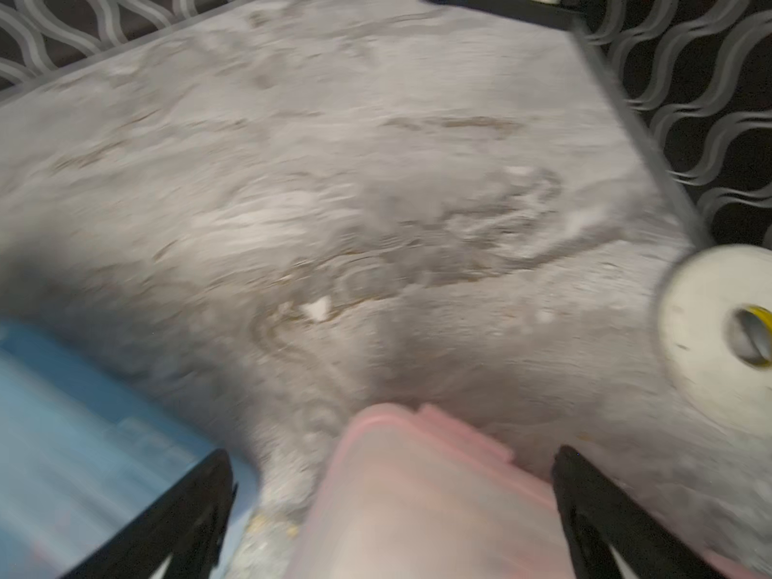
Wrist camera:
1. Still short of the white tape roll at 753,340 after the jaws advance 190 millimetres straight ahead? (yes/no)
No.
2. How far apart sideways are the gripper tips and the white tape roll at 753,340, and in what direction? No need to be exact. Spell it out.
Two hundred fifty-eight millimetres right.
